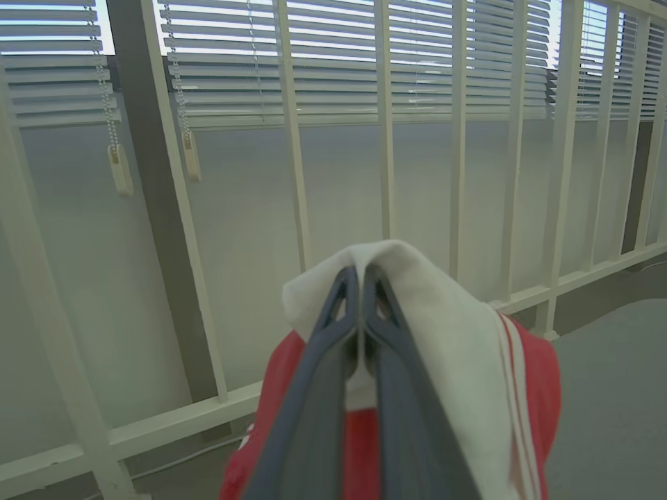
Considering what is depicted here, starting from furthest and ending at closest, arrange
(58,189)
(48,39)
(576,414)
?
(58,189), (48,39), (576,414)

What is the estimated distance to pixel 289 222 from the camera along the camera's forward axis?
2.656ft

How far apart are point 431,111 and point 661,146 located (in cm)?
111.5

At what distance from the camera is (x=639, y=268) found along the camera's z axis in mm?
1408

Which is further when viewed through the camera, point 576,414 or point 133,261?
point 133,261

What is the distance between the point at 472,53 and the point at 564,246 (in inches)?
27.43

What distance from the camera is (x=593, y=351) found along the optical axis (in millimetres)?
503

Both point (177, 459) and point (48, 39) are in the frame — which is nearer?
point (48, 39)

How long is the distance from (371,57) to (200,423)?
2.516 ft

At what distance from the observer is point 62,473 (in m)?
0.523

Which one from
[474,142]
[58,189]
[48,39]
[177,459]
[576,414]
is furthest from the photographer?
[474,142]

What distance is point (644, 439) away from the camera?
345 mm

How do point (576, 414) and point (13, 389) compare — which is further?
point (13, 389)

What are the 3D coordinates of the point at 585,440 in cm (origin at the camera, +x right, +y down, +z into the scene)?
(27.8, 21.1, 35.4)

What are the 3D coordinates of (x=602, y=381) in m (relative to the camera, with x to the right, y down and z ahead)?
(0.366, 0.179, 0.437)

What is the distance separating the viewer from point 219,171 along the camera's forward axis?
71.8 centimetres

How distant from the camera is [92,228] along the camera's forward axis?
683 millimetres

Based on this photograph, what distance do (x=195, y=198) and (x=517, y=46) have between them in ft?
2.649

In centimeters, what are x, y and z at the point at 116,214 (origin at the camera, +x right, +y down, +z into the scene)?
(-43.7, -7.1, 69.5)

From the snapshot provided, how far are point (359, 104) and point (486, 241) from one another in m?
0.527

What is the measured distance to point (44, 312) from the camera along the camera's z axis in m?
0.475

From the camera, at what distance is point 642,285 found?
4.223 feet

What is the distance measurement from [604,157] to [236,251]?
1.116 m
